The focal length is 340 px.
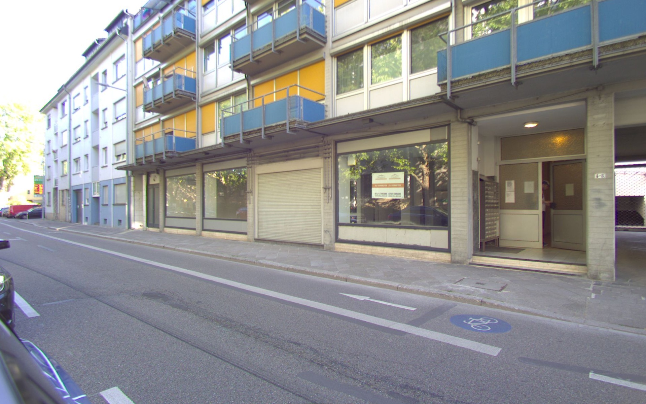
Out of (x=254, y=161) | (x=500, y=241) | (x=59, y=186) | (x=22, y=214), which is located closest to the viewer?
(x=500, y=241)

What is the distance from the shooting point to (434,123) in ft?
27.5

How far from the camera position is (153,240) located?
1509cm

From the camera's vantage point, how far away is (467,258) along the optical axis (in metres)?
7.72

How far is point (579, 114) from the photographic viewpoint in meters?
7.53

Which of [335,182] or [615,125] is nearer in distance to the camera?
[615,125]

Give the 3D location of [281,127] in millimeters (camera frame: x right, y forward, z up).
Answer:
(-1084, 9975, 2107)

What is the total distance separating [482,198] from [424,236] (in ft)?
5.46

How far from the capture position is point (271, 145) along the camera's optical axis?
12.2 m

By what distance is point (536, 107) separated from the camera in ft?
23.3

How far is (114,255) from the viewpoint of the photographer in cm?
1117

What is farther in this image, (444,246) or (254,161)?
(254,161)

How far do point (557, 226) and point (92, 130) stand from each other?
1240 inches

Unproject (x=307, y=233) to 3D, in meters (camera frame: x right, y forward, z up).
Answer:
(-0.37, 11.29, -1.08)

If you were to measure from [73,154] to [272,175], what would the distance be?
91.7 feet

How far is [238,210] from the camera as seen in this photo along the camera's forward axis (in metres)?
22.1

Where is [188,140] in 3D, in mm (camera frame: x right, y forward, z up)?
(-6005, 15572, 2698)

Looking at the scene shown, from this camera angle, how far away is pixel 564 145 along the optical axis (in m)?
8.59

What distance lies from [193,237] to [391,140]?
1090cm

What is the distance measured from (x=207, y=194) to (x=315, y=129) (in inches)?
324

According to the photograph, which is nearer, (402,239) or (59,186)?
(402,239)

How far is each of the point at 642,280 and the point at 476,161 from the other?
3.67 metres

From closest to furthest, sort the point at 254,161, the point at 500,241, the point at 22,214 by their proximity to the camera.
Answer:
the point at 500,241 → the point at 254,161 → the point at 22,214
